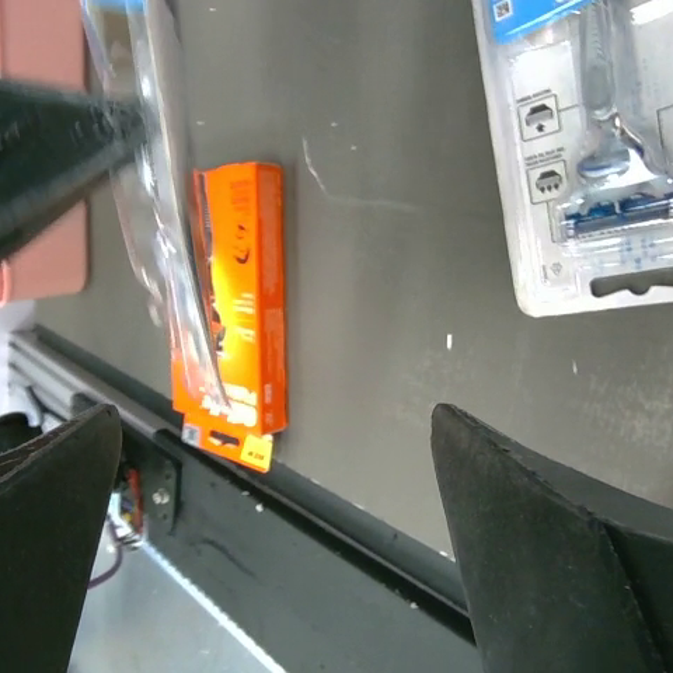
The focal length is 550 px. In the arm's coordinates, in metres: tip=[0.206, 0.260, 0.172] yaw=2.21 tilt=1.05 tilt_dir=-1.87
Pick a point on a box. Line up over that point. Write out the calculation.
Box: pixel (240, 195)
Where the gripper would land: (517, 362)
Error right in the picture ≈ -0.169 m
Error up in the picture ≈ 0.093 m
Picture right, in the arm's axes = (cos(yaw), sin(yaw)) = (cos(2.21), sin(2.21)) = (-0.597, 0.803)
Picture up, in the arm's axes = (-sin(yaw), cos(yaw)) = (-0.803, -0.597)
Move = error right * picture right + error up * picture up = -0.169 * (-0.597, 0.803) + 0.093 * (-0.803, -0.597) = (0.026, -0.191) m
Goal = tip + move = (0.206, 0.260) + (0.026, -0.191) = (0.232, 0.069) m
Distance to move = sqrt(0.026^2 + (-0.191)^2) = 0.193 m
Lined up to begin with (within 0.02 m)? 0.193 >= 0.02, so no
